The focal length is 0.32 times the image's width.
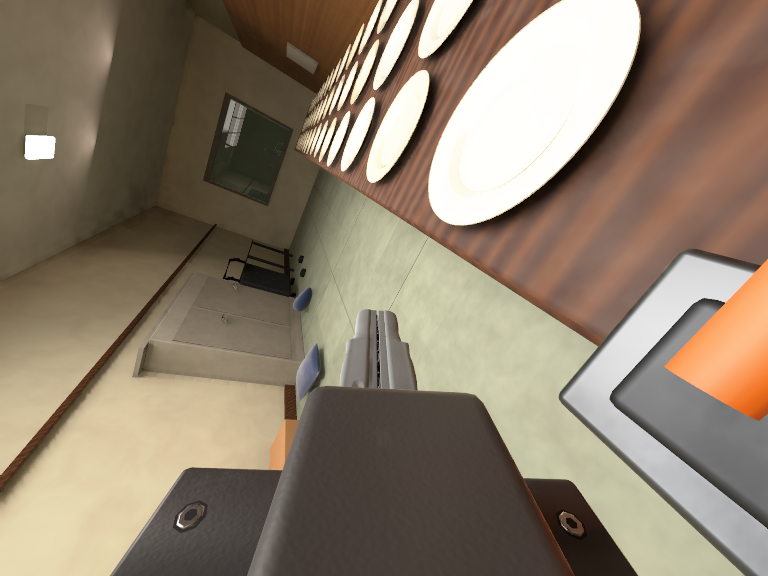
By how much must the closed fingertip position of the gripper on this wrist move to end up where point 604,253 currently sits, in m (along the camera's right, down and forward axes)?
(0.175, -0.048, 0.043)

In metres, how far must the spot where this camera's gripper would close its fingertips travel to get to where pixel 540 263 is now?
0.179

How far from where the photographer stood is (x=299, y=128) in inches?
268.75

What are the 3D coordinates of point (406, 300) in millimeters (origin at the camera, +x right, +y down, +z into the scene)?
(155, 86, 1870)

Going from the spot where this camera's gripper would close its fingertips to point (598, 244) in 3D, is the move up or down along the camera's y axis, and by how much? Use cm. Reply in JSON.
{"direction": "up", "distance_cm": 5.6}

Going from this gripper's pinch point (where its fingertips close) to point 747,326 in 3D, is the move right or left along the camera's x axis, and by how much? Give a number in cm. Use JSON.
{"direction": "right", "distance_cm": 9.5}

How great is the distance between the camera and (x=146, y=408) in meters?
2.538

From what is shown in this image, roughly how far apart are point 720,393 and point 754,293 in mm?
27

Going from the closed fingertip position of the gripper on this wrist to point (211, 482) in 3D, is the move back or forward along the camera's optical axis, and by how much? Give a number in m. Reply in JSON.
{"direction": "back", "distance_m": 0.116}

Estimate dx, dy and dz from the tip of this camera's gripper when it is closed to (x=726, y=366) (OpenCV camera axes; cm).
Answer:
(9.1, -0.1, -9.8)

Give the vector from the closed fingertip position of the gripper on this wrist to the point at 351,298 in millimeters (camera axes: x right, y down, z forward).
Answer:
(-323, 85, 2575)

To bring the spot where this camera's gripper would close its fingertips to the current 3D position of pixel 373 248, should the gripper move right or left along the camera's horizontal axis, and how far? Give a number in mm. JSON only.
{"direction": "left", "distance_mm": 96}

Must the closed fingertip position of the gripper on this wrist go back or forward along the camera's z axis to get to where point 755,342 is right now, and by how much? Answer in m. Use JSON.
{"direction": "back", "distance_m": 0.101}

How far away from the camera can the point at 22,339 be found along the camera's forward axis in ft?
8.448

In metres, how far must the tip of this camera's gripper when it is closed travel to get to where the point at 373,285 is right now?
2.223

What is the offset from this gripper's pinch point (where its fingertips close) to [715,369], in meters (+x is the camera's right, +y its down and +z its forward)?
(0.090, 0.000, -0.097)

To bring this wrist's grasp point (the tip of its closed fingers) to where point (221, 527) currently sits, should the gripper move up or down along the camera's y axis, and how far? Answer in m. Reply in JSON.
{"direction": "down", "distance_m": 0.018}

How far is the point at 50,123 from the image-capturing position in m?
2.972

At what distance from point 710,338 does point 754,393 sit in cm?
1.4
